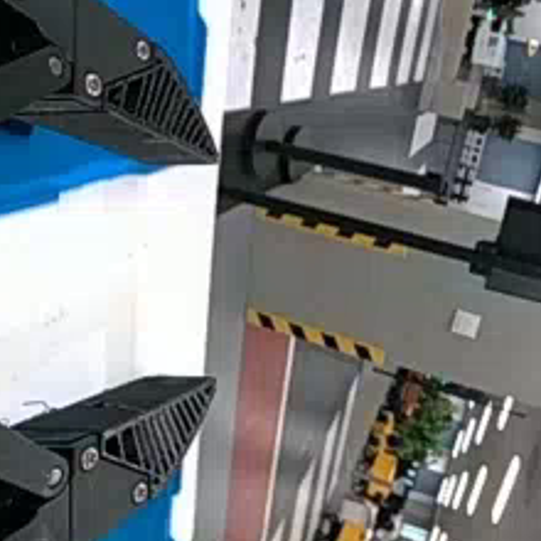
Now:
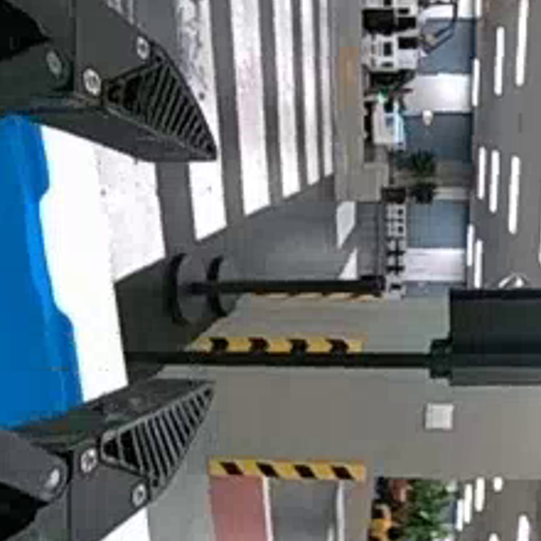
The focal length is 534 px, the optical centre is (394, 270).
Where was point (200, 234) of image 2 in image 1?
[285, 98]
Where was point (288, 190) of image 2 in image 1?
[376, 83]
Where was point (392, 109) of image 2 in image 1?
[499, 29]
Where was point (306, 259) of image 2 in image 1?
[376, 157]
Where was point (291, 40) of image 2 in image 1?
out of view
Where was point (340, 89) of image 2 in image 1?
out of view
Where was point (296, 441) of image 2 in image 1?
[329, 315]
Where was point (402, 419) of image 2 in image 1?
[430, 317]
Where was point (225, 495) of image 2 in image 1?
[255, 345]
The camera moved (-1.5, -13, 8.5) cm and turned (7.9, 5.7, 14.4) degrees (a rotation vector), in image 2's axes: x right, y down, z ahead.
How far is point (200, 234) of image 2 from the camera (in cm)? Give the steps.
Same point in image 1: (285, 98)
Lens distortion: small
Without the rotation = (285, 98) rotated by (-7.9, -5.7, -14.4) degrees = (202, 210)
Shift in y = 210 - 234 = -24 px
Pixels from centre = 210 - 270 = -60 px
Depth = (focal length × move down - pixels from centre × move ahead) / shift = (534 × (-13) - (-60) × 8.5) / (-24) = (-6942 - (-510)) / (-24) = -6432 / (-24) = 268.0 cm
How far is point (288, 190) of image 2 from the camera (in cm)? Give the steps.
Same point in image 1: (376, 83)
Lens distortion: small
Without the rotation = (376, 83) rotated by (-7.9, -5.7, -14.4) degrees = (289, 176)
Shift in y = 176 - 190 = -14 px
Pixels from centre = 176 - 270 = -94 px
Depth = (focal length × move down - pixels from centre × move ahead) / shift = (534 × (-13) - (-94) × 8.5) / (-14) = (-6942 - (-799)) / (-14) = -6143 / (-14) = 438.8 cm
